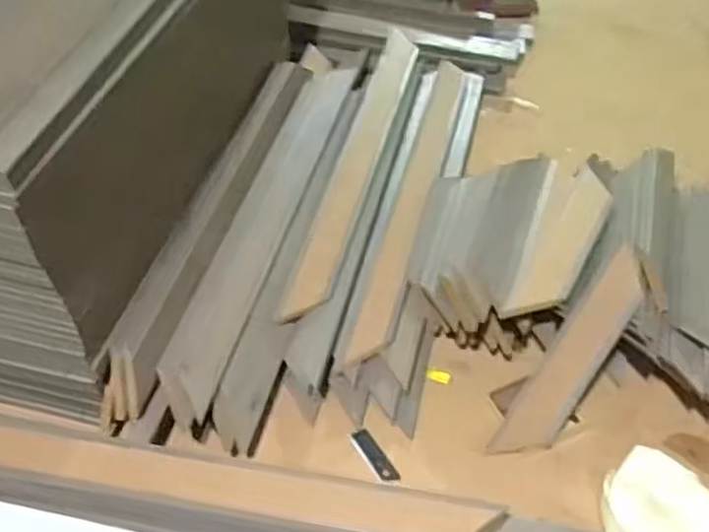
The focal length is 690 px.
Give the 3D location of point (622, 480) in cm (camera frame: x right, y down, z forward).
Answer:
(21.6, 17.3, 55.8)

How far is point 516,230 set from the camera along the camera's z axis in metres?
0.667

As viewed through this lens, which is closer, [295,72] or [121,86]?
[121,86]

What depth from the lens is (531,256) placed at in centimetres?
64.2

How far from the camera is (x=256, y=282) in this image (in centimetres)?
67.5

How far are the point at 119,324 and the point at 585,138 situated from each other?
0.614 meters

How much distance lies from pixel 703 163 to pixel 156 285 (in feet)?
2.223

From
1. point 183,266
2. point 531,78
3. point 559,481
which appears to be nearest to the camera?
point 559,481

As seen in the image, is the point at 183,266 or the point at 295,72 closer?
the point at 183,266

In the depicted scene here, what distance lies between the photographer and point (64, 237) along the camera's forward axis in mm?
502

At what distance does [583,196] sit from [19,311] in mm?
522

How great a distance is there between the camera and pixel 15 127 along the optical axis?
1.488ft

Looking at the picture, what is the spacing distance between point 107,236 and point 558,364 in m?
0.395

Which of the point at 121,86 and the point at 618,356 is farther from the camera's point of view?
the point at 618,356

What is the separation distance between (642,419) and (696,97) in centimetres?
53.1

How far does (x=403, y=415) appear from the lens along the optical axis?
632mm

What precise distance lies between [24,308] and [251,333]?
196 millimetres

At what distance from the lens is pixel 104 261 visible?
1.869 ft

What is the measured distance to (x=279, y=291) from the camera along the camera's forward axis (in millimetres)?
678

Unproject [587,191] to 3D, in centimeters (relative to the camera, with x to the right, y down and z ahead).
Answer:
(23.3, -7.4, 69.2)

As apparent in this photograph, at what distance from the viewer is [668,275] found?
2.133 feet

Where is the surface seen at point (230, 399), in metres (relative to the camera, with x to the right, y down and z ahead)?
(-0.108, 0.116, 0.603)

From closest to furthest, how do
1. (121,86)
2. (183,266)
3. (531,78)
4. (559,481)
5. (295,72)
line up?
(121,86), (559,481), (183,266), (295,72), (531,78)
